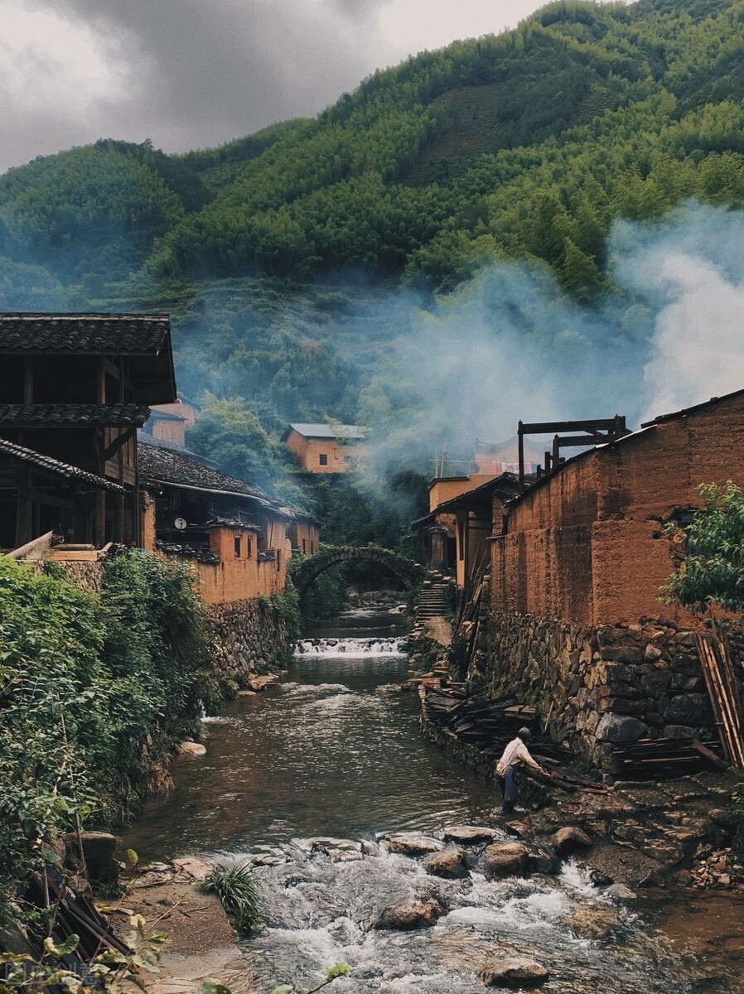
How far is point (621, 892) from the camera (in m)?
9.461
